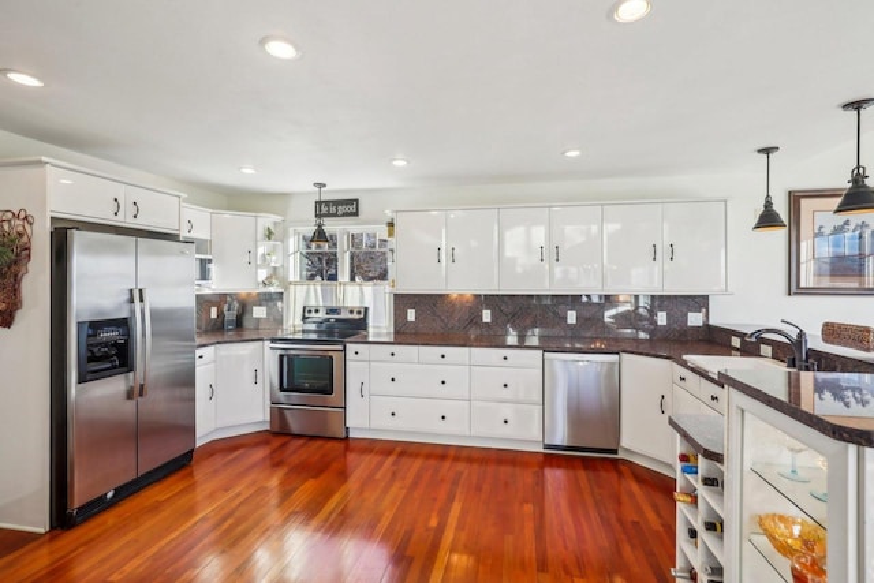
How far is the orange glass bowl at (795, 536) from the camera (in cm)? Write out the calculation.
Edge pixels: (762, 532), (826, 533)
Real size ≈ 17.0 cm
Apparent size = √((826 − 762)² + (533 − 532)²) = 64 px
Focal length ≈ 410 px
Distance = focal length × real size / apparent size = 410 × 17.0 / 64 = 108.9 cm
